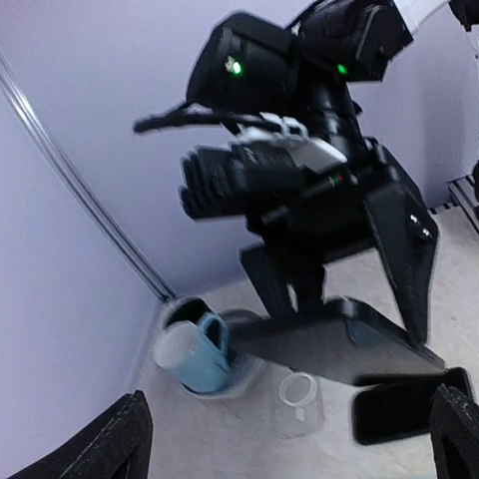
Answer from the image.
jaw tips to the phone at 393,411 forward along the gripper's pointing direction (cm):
18.9
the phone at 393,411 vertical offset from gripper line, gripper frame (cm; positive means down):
27.0
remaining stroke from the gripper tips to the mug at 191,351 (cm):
28.6
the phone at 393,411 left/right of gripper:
right
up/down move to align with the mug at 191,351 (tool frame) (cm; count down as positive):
25.6
